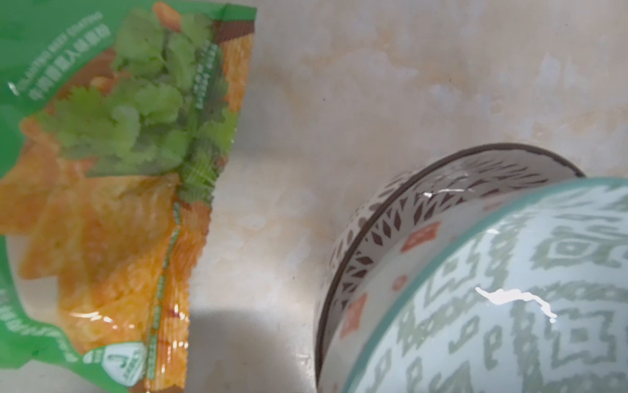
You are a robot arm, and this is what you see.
distance from point (507, 349) to the grey-green patterned bowl at (540, 347)?
About 1.2 cm apart.
Guess how far point (259, 185) is from the lens.
The camera is 15.3 cm from point (259, 185).
Judging by depth only, is point (566, 132) nearer to the viewer than the grey-green patterned bowl at (540, 347)?
nope
farther from camera: point (179, 228) than point (14, 153)?
yep
